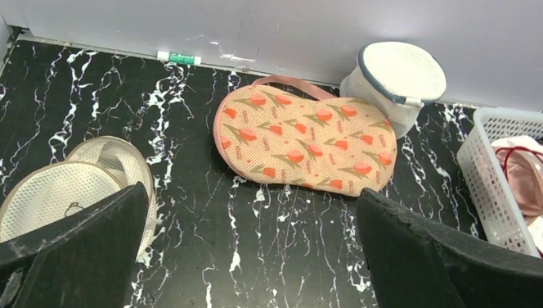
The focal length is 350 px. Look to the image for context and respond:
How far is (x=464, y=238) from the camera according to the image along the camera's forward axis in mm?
93

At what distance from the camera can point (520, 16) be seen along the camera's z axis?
63.3cm

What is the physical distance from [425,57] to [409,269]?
2.019ft

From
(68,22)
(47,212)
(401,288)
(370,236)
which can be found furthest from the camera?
(68,22)

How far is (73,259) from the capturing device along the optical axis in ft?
0.290

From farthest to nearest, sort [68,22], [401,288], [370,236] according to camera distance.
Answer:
[68,22], [370,236], [401,288]

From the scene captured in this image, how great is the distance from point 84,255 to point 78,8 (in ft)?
2.014

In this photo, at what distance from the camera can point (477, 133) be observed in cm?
62.6

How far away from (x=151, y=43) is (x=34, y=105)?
22.3 centimetres

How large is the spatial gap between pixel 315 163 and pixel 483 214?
31.5cm

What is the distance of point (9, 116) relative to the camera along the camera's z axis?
50.5 centimetres

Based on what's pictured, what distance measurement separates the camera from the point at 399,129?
64.0cm

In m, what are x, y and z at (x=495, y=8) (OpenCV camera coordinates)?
(0.385, -0.250, 0.618)

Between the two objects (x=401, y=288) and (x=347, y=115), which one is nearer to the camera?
(x=401, y=288)

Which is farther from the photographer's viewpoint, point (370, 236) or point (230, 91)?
point (230, 91)

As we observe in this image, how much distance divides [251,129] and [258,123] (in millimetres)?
18

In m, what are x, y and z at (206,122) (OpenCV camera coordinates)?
(-0.111, -0.053, 0.595)

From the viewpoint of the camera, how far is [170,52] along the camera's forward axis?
64.8 centimetres

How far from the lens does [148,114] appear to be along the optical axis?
22.55 inches

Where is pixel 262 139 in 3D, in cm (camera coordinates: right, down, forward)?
(-1.4, -2.2, 55.3)

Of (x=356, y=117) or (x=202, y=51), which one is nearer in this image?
(x=356, y=117)

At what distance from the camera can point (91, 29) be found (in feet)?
1.996

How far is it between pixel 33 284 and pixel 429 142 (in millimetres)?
740
